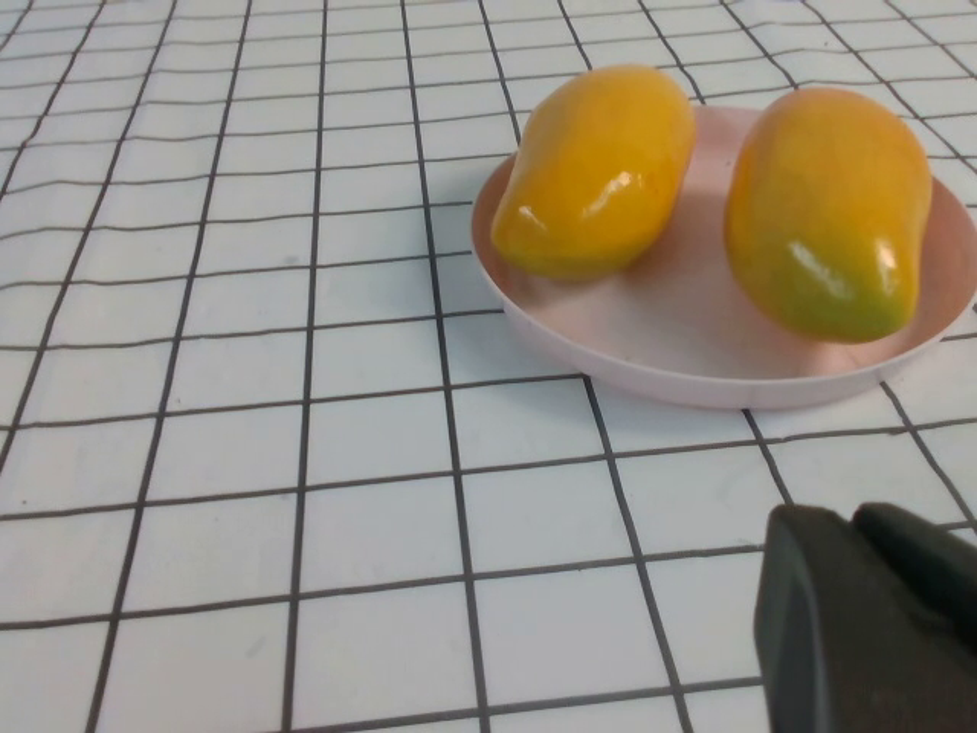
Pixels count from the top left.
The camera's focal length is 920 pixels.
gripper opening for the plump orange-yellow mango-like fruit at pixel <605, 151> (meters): 0.06
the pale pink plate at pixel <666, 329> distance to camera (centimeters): 33
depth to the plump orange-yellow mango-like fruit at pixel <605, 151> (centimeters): 32
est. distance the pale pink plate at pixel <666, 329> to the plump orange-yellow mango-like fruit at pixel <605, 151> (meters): 0.07
